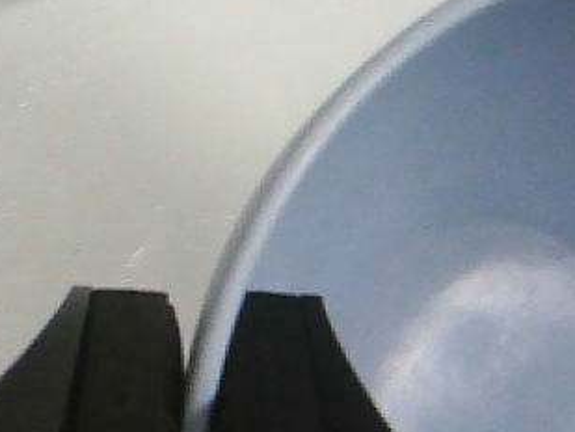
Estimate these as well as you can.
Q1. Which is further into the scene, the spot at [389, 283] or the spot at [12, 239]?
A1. the spot at [12, 239]

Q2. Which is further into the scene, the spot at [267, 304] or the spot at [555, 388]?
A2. the spot at [555, 388]

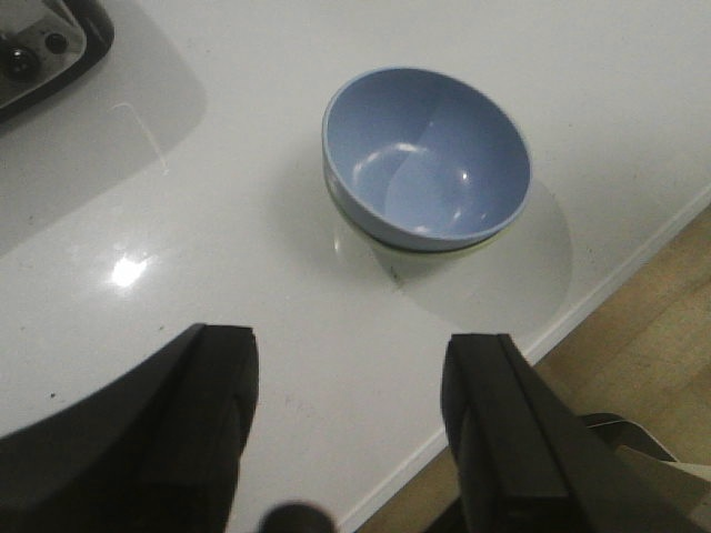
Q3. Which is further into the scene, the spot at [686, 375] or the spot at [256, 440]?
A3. the spot at [686, 375]

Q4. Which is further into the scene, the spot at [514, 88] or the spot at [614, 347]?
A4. the spot at [614, 347]

